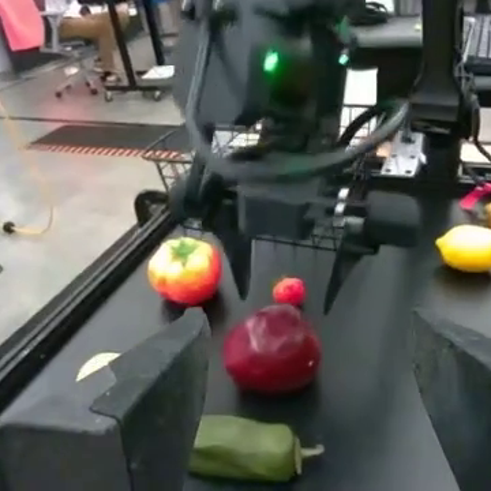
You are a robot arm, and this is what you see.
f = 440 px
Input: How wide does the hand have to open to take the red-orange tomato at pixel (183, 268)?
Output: 7.9 cm or so.
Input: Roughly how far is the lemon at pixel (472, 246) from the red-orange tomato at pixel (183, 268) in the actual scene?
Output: Just about 31.8 cm.
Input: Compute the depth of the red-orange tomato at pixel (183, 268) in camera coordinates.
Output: Close to 47.2 cm.
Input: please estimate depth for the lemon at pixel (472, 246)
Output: Estimated at 48.9 cm.
